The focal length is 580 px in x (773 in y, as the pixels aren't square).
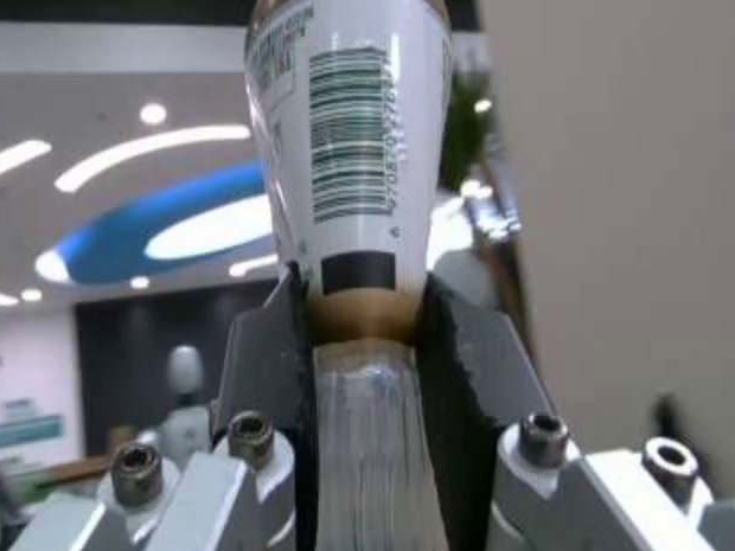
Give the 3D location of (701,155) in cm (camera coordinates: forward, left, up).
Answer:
(179.3, -96.2, 25.8)

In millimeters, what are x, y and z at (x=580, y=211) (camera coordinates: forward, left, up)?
(2229, -775, 174)

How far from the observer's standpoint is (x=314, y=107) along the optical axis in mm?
129

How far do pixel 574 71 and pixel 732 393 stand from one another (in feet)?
3.173

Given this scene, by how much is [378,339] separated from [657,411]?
2127 millimetres

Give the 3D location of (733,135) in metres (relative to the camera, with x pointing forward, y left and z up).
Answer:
(1.705, -0.997, 0.285)

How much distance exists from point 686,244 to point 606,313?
364mm

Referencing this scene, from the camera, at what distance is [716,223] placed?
69.77 inches

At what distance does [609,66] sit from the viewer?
2057 millimetres

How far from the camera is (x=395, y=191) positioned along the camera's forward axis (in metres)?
0.130

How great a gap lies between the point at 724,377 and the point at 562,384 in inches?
25.72

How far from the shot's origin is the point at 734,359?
1755mm

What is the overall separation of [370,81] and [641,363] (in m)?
2.134

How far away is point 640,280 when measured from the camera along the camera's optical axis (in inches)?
79.32

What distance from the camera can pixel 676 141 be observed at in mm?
1863

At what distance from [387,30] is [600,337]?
2228mm

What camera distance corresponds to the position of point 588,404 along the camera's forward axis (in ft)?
7.444

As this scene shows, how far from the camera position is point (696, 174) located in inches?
71.44
